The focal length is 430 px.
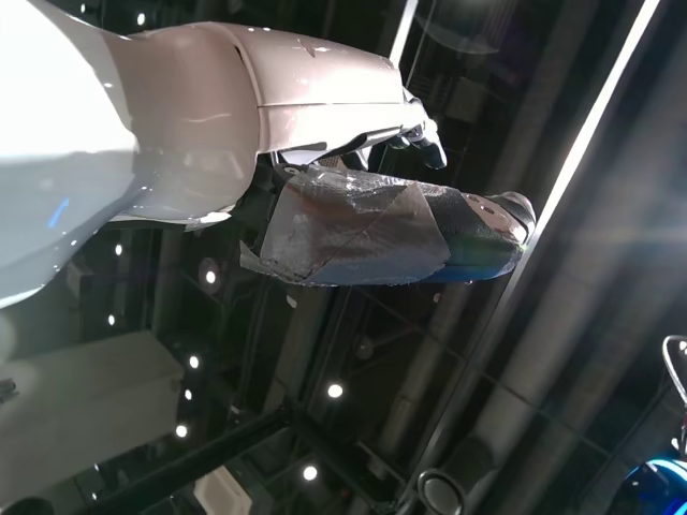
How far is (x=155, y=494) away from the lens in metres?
0.686
